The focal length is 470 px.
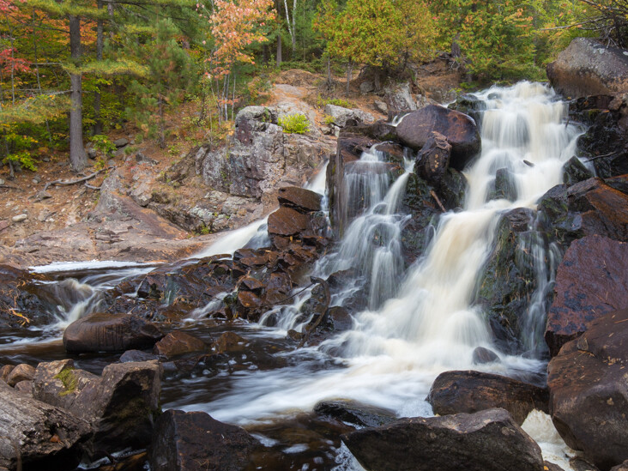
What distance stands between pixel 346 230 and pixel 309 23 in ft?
50.9

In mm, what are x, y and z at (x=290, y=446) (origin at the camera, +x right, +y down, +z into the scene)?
(-215, 1874, 4167)

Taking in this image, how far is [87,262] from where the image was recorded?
36.6 ft

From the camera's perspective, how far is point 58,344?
698 cm

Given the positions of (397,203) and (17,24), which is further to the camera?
(17,24)

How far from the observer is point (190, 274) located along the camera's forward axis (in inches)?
360

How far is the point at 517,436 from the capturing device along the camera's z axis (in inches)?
129

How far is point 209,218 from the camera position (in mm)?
13709

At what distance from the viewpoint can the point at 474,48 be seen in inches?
724

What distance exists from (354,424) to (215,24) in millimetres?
14211

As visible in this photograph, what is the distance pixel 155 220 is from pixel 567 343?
467 inches

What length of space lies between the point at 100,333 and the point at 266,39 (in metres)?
12.6

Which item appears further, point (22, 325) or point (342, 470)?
point (22, 325)

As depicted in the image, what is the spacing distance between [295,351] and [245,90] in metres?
12.6

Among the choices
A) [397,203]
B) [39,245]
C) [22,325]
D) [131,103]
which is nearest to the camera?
[22,325]

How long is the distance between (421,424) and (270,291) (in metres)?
5.35

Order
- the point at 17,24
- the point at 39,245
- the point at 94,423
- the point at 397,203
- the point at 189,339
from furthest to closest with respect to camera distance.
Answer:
the point at 17,24 > the point at 39,245 > the point at 397,203 > the point at 189,339 > the point at 94,423

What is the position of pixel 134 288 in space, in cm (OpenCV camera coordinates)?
(-346, 102, 882)

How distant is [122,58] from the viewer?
14661mm

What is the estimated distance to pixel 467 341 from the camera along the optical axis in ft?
20.9

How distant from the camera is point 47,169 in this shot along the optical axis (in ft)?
52.2

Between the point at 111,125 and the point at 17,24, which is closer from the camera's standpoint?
the point at 17,24

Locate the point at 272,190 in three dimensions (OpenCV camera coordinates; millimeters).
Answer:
(-1258, -1335, 13833)
